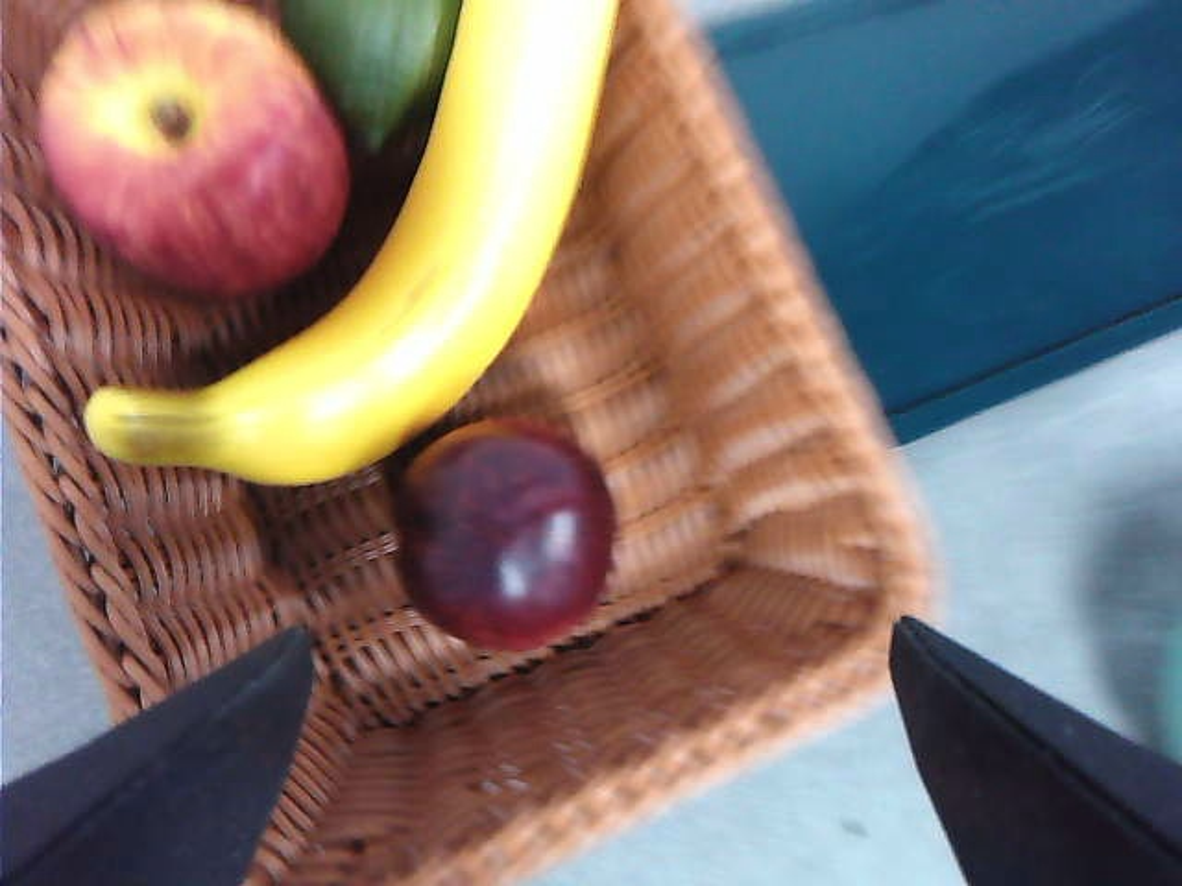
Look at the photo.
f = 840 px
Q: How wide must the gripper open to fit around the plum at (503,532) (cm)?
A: 5
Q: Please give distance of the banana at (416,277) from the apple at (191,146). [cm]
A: 6
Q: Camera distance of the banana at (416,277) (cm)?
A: 22
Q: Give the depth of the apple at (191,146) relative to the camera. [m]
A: 0.19
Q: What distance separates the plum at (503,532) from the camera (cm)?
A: 20
